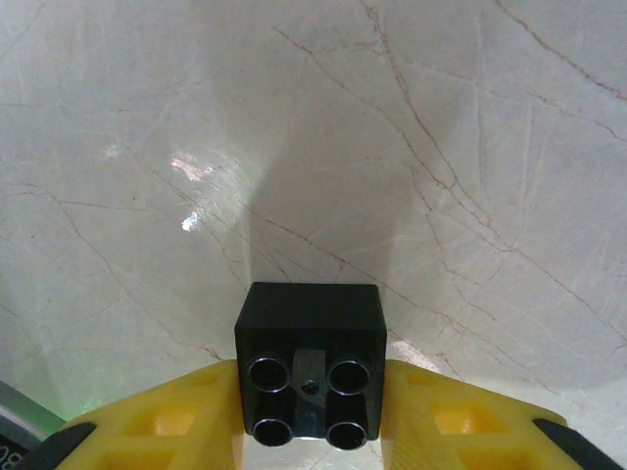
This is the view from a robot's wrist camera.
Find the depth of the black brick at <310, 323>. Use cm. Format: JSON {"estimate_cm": 7.9}
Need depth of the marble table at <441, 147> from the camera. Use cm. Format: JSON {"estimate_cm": 8.2}
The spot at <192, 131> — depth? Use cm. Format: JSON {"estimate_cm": 8.4}
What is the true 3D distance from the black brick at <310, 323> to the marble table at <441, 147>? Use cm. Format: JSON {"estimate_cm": 4.6}
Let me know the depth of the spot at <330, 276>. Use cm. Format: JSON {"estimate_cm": 9.5}
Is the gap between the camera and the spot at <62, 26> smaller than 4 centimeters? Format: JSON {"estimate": false}
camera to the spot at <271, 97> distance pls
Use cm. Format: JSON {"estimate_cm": 8.0}
